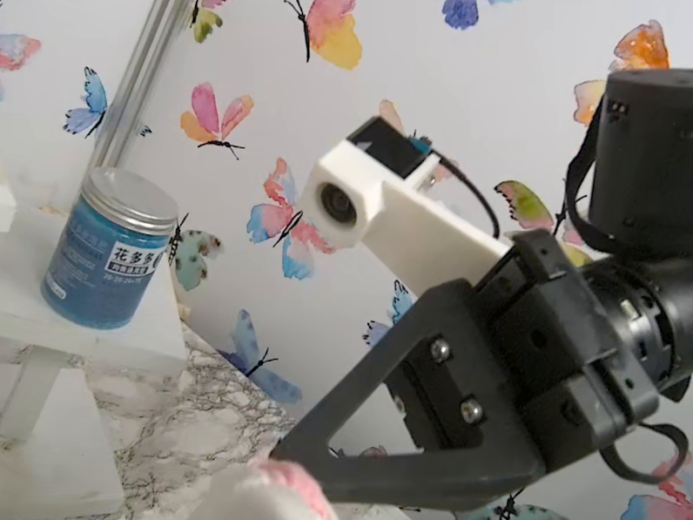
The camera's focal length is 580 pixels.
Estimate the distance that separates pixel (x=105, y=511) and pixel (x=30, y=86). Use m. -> 0.474
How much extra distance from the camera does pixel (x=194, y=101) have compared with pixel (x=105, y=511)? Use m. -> 0.323
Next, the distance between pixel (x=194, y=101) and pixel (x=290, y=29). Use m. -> 0.164
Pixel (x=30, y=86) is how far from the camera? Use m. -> 0.673
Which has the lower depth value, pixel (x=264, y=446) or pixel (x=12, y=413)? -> pixel (x=12, y=413)
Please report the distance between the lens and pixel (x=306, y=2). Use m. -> 0.724
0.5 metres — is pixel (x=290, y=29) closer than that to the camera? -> No
